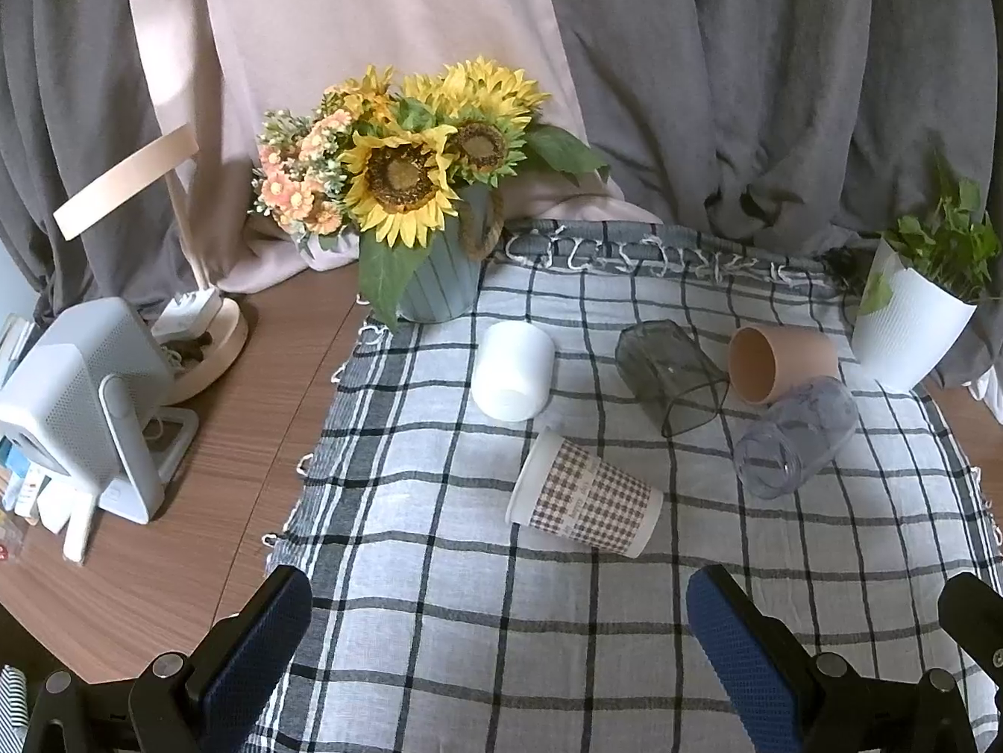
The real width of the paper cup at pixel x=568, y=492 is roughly 2.1 inches.
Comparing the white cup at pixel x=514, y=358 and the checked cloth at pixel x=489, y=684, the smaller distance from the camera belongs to the checked cloth.
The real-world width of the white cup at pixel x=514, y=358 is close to 2.5 inches.
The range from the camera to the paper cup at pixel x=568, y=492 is 11.2 inches.
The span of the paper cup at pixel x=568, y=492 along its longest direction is 3.7 inches.
